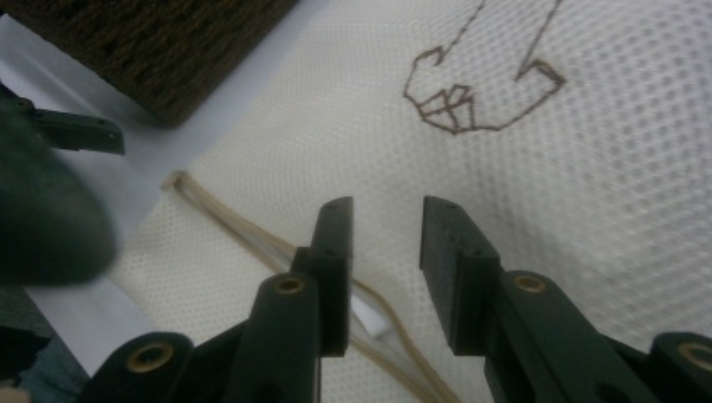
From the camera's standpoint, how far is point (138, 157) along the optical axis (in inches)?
9.79

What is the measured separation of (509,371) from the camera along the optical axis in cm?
6.4

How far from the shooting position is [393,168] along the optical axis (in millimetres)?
174

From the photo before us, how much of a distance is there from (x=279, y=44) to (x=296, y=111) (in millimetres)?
72

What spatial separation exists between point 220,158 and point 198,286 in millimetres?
78

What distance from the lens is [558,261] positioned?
0.383ft

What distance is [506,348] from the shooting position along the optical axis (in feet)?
0.214

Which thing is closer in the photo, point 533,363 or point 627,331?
point 533,363

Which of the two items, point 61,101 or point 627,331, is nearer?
point 627,331

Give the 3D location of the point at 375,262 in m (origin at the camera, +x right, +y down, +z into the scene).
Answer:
(0.009, 0.027, 0.163)

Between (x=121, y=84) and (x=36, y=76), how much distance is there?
156 millimetres

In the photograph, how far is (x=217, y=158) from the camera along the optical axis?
0.748ft

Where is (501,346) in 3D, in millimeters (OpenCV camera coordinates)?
(27, 27, 67)

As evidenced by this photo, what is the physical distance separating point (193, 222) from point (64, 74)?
0.195 meters

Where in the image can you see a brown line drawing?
[471, 101]

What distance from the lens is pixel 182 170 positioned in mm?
234

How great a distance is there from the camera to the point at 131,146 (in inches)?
9.95

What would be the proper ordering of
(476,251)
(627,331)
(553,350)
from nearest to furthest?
(553,350) < (476,251) < (627,331)
